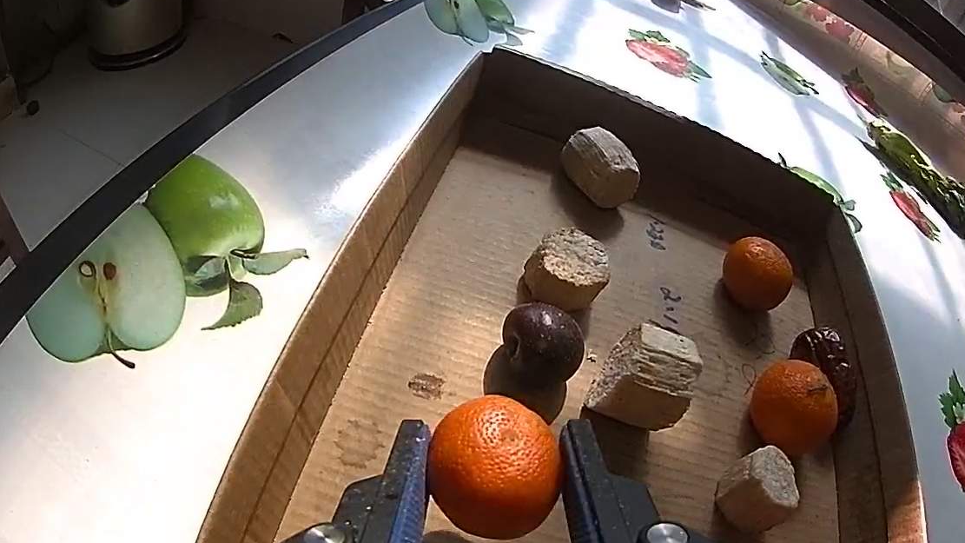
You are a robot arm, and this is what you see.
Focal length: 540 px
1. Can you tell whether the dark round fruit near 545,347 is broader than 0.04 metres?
No
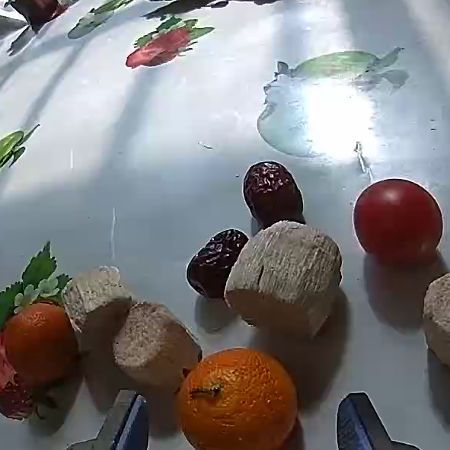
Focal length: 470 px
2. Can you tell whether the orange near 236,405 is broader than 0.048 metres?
No
